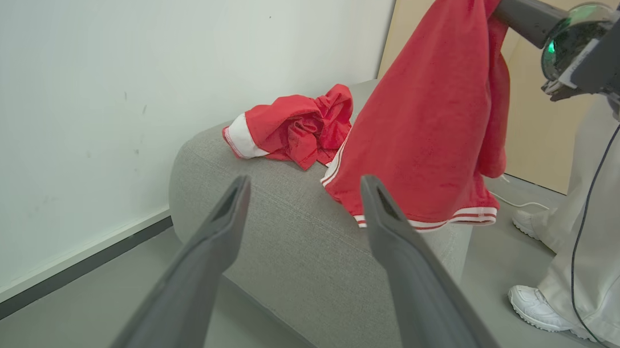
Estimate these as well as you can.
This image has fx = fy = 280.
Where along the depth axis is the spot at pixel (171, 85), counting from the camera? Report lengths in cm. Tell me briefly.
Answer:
In camera coordinates, the spot at pixel (171, 85) has a depth of 61.3 cm.
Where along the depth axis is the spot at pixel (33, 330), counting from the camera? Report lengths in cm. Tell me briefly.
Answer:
In camera coordinates, the spot at pixel (33, 330) has a depth of 47.1 cm.
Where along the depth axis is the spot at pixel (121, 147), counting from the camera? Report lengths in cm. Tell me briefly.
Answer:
In camera coordinates, the spot at pixel (121, 147) has a depth of 56.8 cm.
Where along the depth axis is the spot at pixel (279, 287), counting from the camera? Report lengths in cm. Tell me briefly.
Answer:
In camera coordinates, the spot at pixel (279, 287) has a depth of 45.5 cm.
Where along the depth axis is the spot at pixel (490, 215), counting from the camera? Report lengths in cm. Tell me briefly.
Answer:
In camera coordinates, the spot at pixel (490, 215) has a depth of 30.1 cm.
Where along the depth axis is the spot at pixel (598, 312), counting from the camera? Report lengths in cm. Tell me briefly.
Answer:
In camera coordinates, the spot at pixel (598, 312) has a depth of 59.5 cm.
